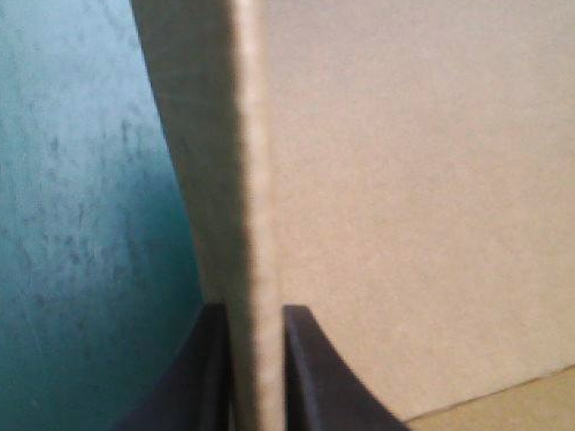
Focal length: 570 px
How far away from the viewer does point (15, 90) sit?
Maybe 24.5cm.

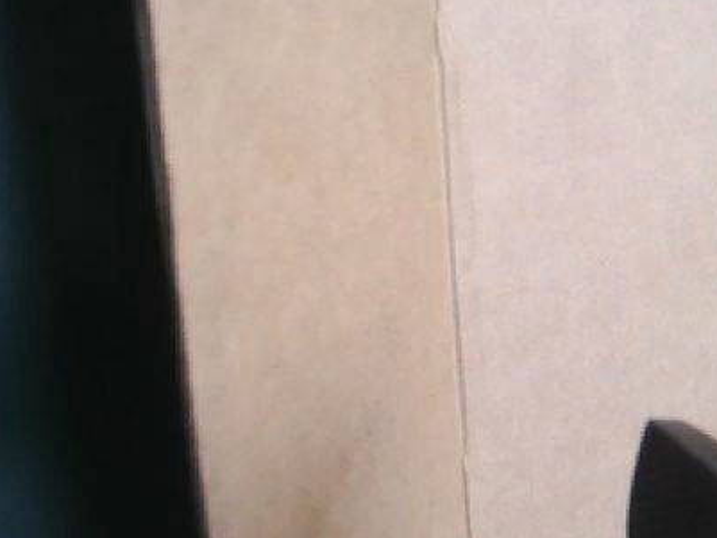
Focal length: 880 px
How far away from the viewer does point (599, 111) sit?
Maybe 21.5cm.

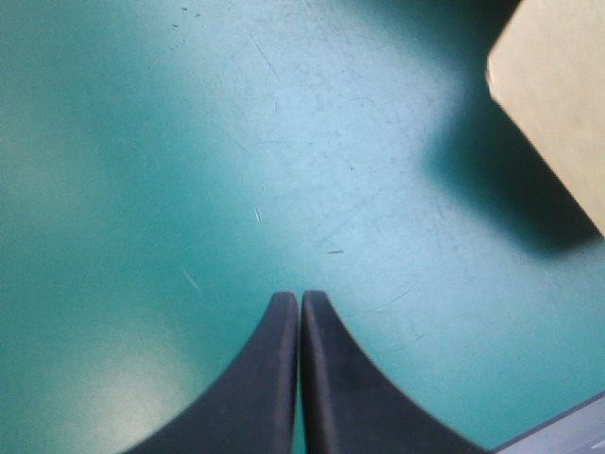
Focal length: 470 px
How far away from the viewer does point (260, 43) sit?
Maybe 30.2cm.

